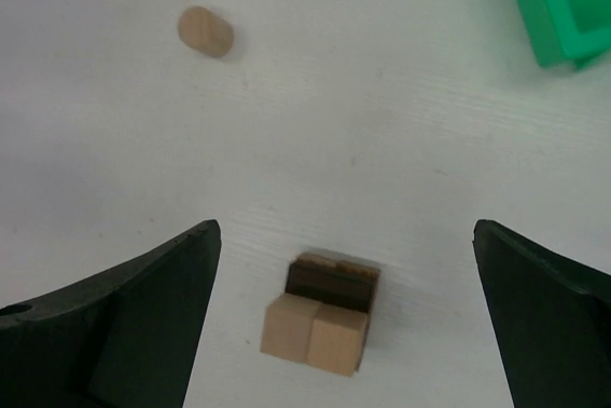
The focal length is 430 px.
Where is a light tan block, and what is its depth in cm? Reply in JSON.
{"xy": [336, 344], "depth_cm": 24.9}
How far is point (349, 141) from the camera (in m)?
0.30
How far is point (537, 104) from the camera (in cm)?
28.0
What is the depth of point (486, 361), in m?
0.29
